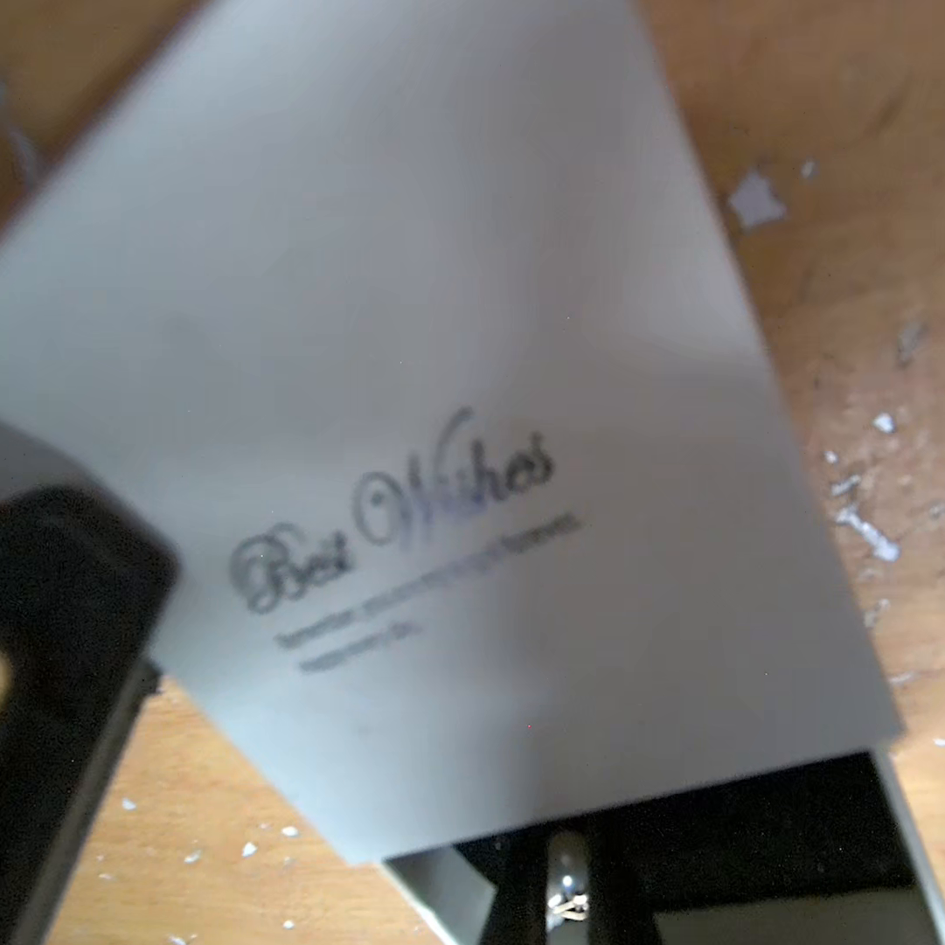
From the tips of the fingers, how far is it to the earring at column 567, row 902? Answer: 1.1 centimetres.
